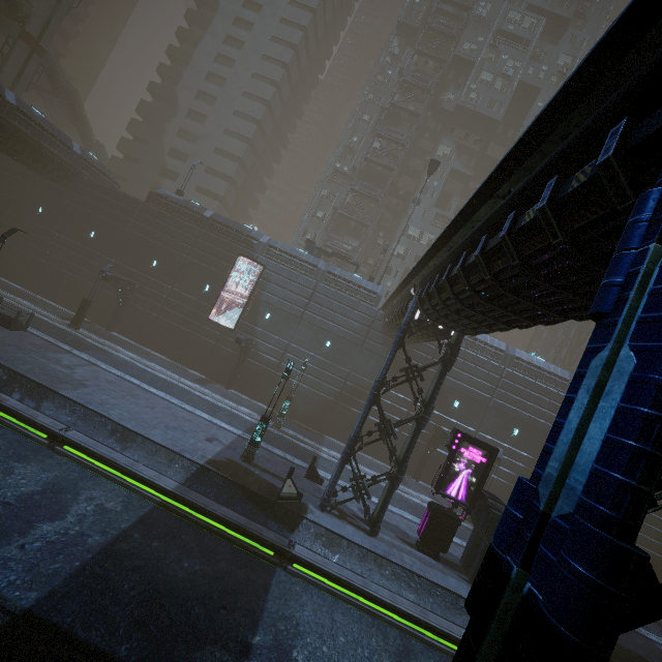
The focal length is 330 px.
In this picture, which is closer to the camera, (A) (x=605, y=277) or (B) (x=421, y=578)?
(A) (x=605, y=277)

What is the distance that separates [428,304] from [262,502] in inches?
432

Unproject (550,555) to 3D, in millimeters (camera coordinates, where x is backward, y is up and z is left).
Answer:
(-2475, -1682, -1643)

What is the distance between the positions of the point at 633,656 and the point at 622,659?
1518 millimetres

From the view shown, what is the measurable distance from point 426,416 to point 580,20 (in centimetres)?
6312

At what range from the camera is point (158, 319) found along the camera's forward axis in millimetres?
30031

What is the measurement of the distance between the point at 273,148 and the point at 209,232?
30340 mm

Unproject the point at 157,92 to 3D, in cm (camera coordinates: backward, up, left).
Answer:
(-4678, 3370, 2449)

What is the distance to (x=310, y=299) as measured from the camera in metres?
29.7

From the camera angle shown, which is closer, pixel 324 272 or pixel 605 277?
pixel 605 277

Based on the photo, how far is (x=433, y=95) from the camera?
45438 millimetres

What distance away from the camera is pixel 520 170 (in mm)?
6906

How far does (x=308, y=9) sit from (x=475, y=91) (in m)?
27.2

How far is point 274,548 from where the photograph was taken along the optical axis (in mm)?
12500

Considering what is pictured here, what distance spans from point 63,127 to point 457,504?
60.5 meters

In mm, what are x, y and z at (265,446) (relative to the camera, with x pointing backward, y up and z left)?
(-20031, -6980, 3975)

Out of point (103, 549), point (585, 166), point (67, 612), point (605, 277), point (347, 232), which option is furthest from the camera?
point (347, 232)

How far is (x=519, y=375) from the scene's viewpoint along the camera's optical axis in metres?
28.6

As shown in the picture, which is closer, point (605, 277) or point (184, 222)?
point (605, 277)

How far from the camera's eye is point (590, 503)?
2367mm

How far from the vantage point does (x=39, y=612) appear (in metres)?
7.43

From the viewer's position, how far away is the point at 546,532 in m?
2.59

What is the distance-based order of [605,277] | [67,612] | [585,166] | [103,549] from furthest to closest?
[103,549], [67,612], [585,166], [605,277]
